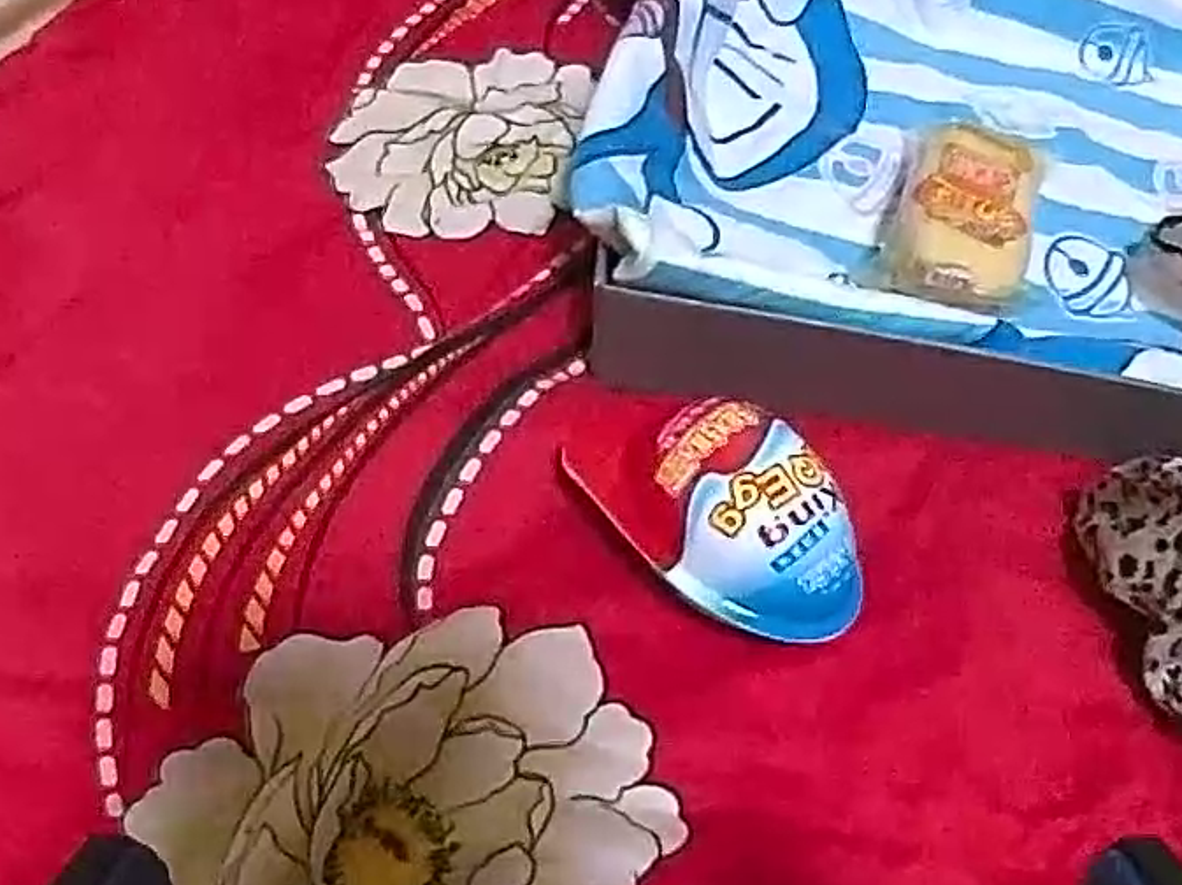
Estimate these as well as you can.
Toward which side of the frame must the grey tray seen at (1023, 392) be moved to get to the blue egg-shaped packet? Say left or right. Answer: left
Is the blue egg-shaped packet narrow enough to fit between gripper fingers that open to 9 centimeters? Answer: Yes
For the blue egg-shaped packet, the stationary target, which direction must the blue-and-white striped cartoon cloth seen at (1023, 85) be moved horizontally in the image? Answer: left
